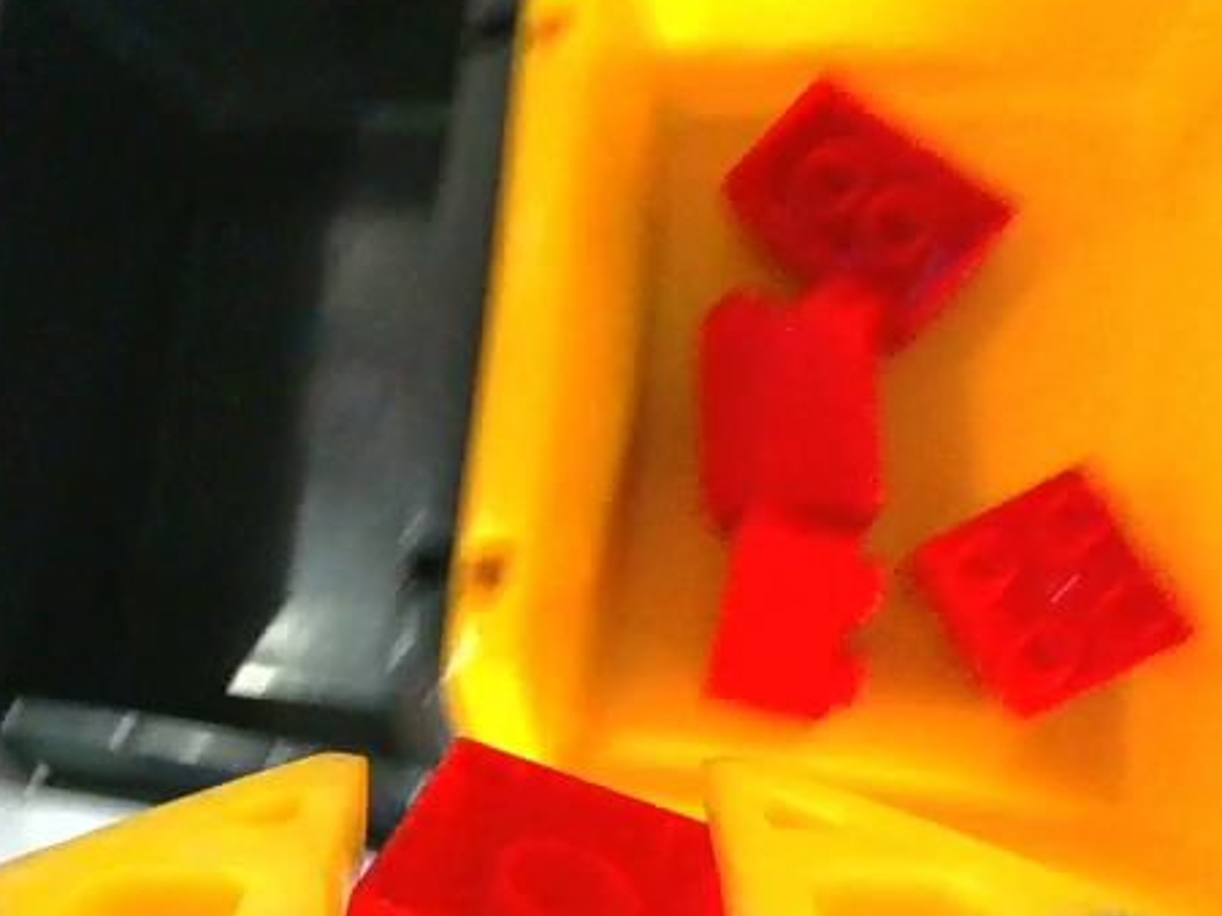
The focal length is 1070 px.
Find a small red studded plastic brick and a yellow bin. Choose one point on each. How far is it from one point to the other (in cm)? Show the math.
Small red studded plastic brick: pixel (1041, 586), depth ≈ 17.0 cm
Yellow bin: pixel (1112, 4), depth ≈ 19.0 cm
Difference in the image plane ≈ 10.4 cm
Depth difference = 19.0 − 17.0 = 2.0 cm
Straight-line distance = √(difference in the image plane² + depth difference²) = √(10.4² + 2.0²) = 10.6 cm
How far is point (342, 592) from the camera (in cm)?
24.5
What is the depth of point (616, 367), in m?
0.200
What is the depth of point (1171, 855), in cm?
16.5
